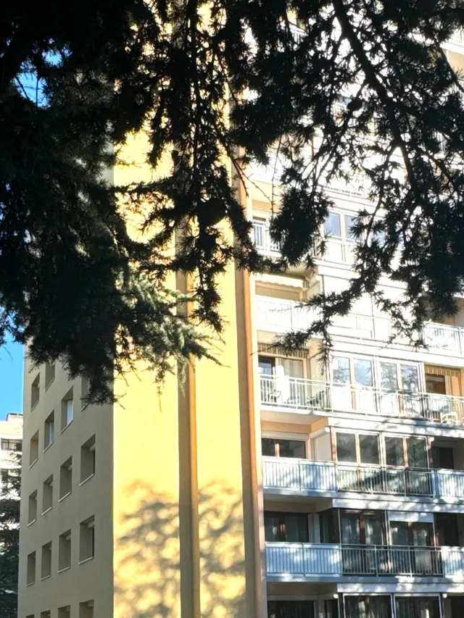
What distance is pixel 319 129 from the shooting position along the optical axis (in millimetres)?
7492

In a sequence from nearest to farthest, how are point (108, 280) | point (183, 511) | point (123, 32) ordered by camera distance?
point (123, 32) < point (108, 280) < point (183, 511)

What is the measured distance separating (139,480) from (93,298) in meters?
16.9

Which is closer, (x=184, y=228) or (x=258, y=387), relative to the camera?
(x=184, y=228)

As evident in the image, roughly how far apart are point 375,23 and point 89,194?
2624mm

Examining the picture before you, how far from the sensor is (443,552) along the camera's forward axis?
90.9 feet

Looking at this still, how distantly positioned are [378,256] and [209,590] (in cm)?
1793

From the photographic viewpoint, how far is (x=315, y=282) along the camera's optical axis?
11.9 m

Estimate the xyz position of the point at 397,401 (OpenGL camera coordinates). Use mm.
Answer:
(5106, -2877, -29045)

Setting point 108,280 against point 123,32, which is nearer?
point 123,32

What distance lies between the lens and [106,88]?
24.6 ft

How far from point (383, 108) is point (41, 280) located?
2939 mm

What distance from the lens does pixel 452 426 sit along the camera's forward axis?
29.6 m

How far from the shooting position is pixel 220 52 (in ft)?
24.5

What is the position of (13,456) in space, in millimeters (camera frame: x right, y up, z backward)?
(-15288, -10244, -64806)

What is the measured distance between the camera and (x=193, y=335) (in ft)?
29.9

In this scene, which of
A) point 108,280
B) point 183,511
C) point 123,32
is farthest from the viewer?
point 183,511

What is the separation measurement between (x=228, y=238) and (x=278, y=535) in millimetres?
20385

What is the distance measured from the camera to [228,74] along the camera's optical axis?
7.62 meters

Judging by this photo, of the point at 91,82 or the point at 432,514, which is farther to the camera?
the point at 432,514

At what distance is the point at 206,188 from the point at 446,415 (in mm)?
23723

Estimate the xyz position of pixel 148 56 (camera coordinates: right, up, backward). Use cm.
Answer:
(-63, 189, -755)

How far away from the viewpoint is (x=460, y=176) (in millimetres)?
7018
